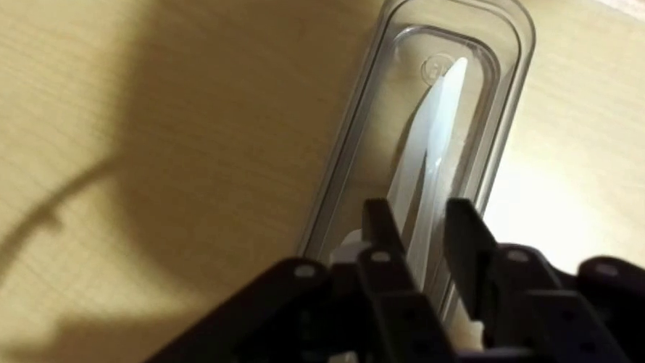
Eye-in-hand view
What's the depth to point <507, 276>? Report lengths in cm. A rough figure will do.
It's 12 centimetres away.
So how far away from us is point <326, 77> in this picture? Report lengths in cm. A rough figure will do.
Somewhere near 33 centimetres.
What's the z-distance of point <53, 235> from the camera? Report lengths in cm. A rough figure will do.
Around 32 centimetres.
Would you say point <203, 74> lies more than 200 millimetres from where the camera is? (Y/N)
Y
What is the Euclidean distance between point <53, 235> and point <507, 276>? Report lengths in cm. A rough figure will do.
Somewhere around 29 centimetres.
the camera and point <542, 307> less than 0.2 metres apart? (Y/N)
Y
